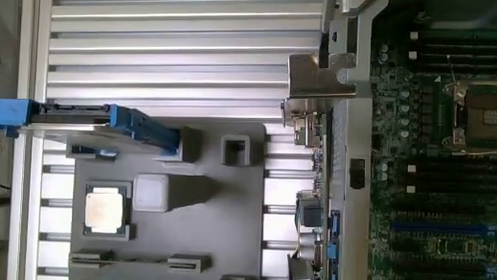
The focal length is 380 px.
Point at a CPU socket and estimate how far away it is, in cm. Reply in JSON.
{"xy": [496, 114], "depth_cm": 38.6}
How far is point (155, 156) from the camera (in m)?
0.40
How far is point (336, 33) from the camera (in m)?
0.27
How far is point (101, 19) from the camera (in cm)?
44.9
